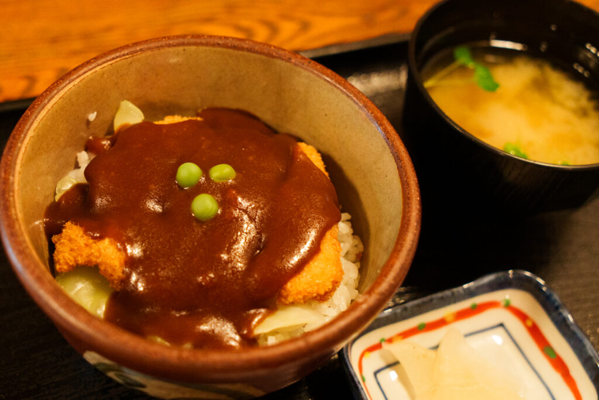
Tell me the distance from the viewpoint to the breaded pork cutlet at <114, 257>. Measure in centimetres. Reply in plain English.
Measured from the camera, the breaded pork cutlet at <114, 257> is 26.4 centimetres away.
For my depth test, please say which of point <118, 69> and point <109, 301> is the farther object. Reply in plain English.
Of point <118, 69> and point <109, 301>, the one farther from the camera is point <118, 69>.
how far the breaded pork cutlet at <114, 257> from point <118, 69>
Measure in centimetres. Reply in plain English.
Going straight from the breaded pork cutlet at <114, 257> to point <118, 69> covers 9.1 centimetres.
how far apart point <109, 301> and point <67, 99>
Measure in centimetres. Reply in plain English.
A string stretched from point <109, 301> to point <67, 99> would measure 8.7 centimetres.
Could you estimate how far point <141, 312> is from the camera, in centimetres? Reply in plain English.
The camera is separated from point <141, 312> by 25.9 centimetres.
Looking at this photo, what's the depth of point <67, 99>, in centimetres? Reply in plain English.
From the look of it, point <67, 99> is 29.5 centimetres from the camera.
